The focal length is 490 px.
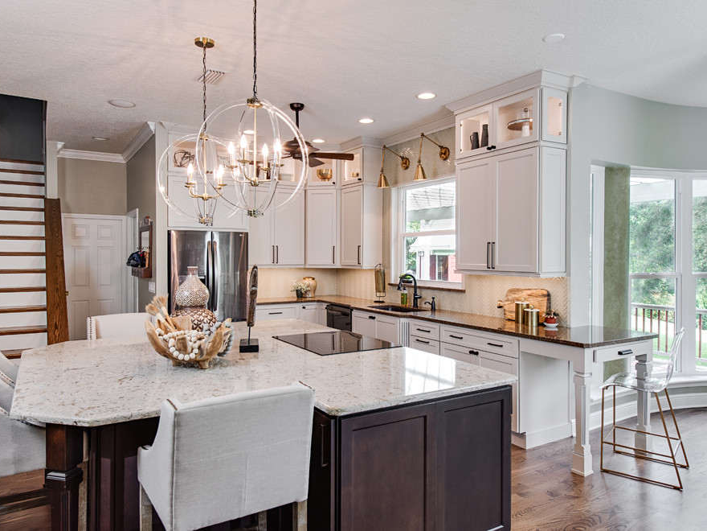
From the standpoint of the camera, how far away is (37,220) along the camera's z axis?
17.5 feet

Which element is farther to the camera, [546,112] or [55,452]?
[546,112]

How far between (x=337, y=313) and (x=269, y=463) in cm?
408

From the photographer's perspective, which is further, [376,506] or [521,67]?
[521,67]

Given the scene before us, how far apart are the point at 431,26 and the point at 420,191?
8.93 feet

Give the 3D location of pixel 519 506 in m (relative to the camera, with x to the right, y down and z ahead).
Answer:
(0.96, 1.39, 2.82)

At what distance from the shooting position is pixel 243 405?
1.52 metres

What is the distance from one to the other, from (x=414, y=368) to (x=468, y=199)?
7.86 feet

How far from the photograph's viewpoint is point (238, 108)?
4.58 m

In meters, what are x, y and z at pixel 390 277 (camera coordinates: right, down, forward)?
(0.43, 0.14, 5.82)

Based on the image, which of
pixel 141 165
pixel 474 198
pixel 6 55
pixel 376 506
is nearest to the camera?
pixel 376 506

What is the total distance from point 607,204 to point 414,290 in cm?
205

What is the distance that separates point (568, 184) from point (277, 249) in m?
3.54

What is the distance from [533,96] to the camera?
3723 mm

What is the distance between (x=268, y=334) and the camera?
3264mm

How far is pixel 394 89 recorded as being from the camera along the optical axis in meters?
4.01

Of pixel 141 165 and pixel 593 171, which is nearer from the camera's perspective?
pixel 593 171

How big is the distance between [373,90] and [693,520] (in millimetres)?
3558

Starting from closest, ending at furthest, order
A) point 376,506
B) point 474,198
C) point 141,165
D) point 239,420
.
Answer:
point 239,420
point 376,506
point 474,198
point 141,165

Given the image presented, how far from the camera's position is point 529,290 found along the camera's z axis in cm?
414

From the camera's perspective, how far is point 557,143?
3781mm

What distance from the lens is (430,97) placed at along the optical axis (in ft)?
13.8

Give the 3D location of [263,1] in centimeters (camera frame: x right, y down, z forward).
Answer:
(-48, -141, 262)
